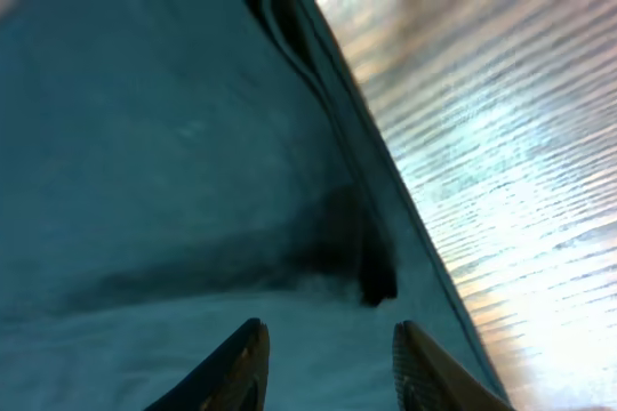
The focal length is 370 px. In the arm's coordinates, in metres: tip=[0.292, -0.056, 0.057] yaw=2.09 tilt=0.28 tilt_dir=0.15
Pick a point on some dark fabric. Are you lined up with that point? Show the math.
Dark fabric: pixel (189, 204)
Where the gripper would land: (347, 185)
Error right in the picture ~ -0.069 m
Error up in the picture ~ -0.017 m
Picture right, in the arm's axes = (cos(yaw), sin(yaw)) = (cos(2.09), sin(2.09)) = (-0.496, 0.868)
Picture up, in the arm's axes = (-sin(yaw), cos(yaw)) = (-0.868, -0.496)
Move = error right * picture right + error up * picture up = -0.069 * (-0.496, 0.868) + (-0.017) * (-0.868, -0.496) = (0.049, -0.051) m
Goal = tip + move = (0.292, -0.056) + (0.049, -0.051) = (0.341, -0.107) m
Length of the move = sqrt(0.049**2 + (-0.051)**2) = 0.071 m
Lined up (within 0.02 m)? 0.071 >= 0.02, so no
